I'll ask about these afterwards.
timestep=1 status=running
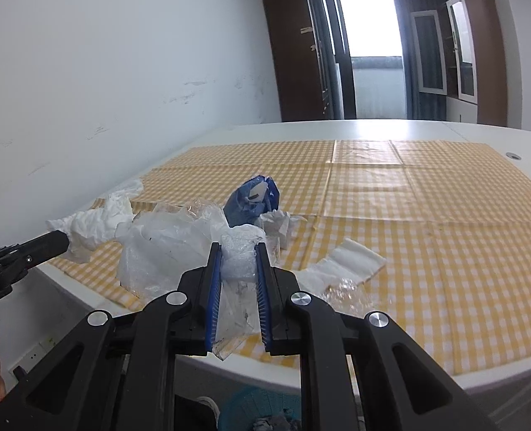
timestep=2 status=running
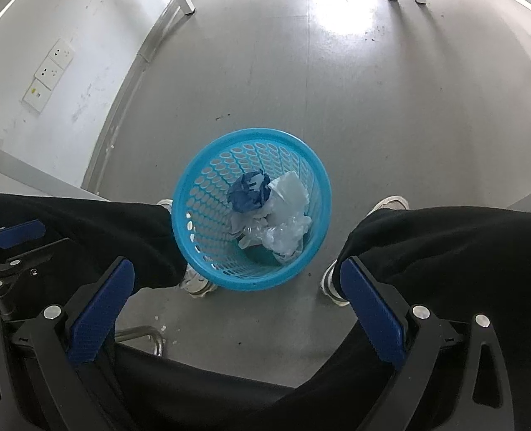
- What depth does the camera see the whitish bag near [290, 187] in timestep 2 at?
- 51.1 cm
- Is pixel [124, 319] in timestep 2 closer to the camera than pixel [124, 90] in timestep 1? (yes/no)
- yes
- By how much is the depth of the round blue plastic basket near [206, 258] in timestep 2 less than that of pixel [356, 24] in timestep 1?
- 220.2 cm
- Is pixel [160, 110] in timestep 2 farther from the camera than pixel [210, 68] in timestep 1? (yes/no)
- no
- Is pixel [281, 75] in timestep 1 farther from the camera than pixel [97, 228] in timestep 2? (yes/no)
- yes
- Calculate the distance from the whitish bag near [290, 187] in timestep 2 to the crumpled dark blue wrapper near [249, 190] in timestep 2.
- 8.7 cm
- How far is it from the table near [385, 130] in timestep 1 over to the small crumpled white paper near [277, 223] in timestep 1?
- 79.9 cm
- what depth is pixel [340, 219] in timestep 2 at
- 60.8 cm
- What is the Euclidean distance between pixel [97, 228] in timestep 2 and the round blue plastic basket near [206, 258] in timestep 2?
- 18.8 cm
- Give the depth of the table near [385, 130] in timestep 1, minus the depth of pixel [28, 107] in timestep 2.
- 45.3 cm
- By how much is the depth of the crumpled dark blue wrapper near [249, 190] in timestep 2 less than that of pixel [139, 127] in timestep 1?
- 33.3 cm
